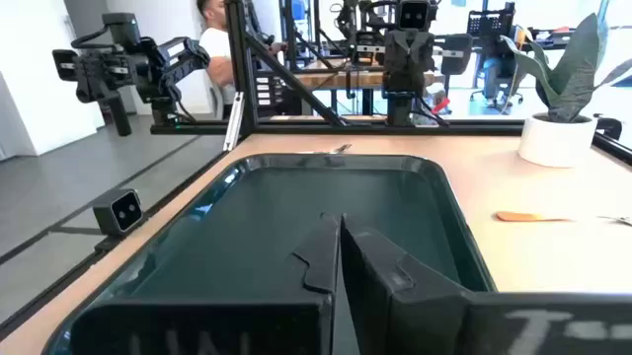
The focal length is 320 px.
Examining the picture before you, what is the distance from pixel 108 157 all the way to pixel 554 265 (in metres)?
3.749

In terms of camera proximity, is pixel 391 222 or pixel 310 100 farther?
pixel 310 100

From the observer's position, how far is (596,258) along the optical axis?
0.339 meters

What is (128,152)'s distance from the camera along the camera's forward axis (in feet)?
10.896

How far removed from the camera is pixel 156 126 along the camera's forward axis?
85.1 cm

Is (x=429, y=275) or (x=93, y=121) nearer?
(x=429, y=275)

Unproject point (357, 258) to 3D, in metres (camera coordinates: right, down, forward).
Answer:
(0.011, 0.021, 0.083)

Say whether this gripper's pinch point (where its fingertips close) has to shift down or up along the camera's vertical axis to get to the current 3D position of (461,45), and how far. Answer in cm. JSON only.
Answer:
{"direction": "up", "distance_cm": 22.7}

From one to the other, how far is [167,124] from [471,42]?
0.732 meters

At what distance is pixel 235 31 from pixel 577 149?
0.696 metres

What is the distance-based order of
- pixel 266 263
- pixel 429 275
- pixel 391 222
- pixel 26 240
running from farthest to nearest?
pixel 26 240 > pixel 391 222 > pixel 266 263 > pixel 429 275

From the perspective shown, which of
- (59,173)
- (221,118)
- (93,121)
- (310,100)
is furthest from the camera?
(93,121)

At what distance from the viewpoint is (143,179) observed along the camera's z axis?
105.14 inches

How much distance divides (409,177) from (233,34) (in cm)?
50.3

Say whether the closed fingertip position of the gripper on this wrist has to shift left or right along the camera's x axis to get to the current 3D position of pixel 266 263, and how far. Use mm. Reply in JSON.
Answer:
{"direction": "left", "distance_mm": 65}

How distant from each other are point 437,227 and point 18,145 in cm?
426.8

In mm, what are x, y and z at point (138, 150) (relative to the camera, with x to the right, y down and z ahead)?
(-1861, -267, 3366)

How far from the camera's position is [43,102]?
3195mm

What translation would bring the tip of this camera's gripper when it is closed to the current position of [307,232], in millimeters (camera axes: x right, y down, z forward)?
(-20, 53, 296)

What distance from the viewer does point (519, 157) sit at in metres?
0.585

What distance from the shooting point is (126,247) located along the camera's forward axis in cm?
39.2

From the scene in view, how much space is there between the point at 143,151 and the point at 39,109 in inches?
41.72

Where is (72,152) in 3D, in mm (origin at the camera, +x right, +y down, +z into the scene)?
(-2624, -252, 3434)

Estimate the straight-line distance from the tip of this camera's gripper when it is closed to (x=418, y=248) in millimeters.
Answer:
286

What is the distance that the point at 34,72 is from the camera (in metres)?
3.095

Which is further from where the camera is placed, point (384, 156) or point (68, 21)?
point (68, 21)

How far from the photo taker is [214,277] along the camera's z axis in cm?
33.8
